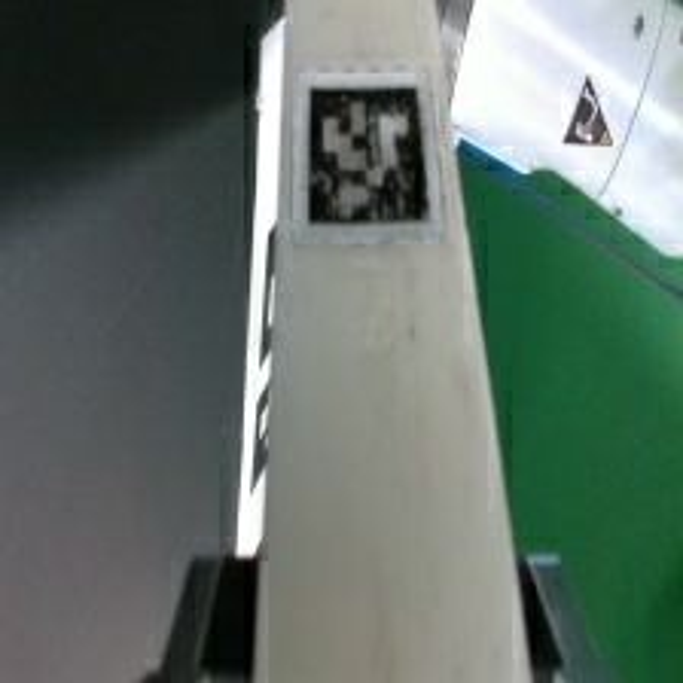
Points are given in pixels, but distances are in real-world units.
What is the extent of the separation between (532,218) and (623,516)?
30.0 cm

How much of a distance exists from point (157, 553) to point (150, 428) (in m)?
0.04

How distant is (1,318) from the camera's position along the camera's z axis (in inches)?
3.55

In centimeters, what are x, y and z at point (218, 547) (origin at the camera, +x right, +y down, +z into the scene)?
(-6.4, 5.9, 24.0)

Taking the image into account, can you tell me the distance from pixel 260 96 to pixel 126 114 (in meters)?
0.06

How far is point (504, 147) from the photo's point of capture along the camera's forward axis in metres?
0.45

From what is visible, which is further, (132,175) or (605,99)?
(605,99)

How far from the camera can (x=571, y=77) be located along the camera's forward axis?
1.283 ft

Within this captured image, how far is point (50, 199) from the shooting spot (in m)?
0.09

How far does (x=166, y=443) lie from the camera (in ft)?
0.53

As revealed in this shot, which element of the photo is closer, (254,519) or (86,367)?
(86,367)

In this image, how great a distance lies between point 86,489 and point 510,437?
2.471 feet

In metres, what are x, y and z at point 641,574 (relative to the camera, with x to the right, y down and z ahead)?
(0.462, 0.210, 0.756)

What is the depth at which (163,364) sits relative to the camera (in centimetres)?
14.7

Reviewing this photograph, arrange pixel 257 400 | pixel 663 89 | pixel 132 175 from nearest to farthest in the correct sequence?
1. pixel 132 175
2. pixel 257 400
3. pixel 663 89

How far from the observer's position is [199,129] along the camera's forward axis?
0.13 metres

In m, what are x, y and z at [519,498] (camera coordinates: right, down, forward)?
(0.286, 0.151, 0.795)

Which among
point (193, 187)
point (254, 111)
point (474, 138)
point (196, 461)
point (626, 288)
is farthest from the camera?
point (626, 288)

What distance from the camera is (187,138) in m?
0.13

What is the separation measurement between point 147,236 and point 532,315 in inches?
29.34

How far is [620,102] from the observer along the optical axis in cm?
38.5

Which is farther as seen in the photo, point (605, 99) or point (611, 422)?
point (611, 422)

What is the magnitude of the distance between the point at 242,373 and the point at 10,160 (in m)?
0.13
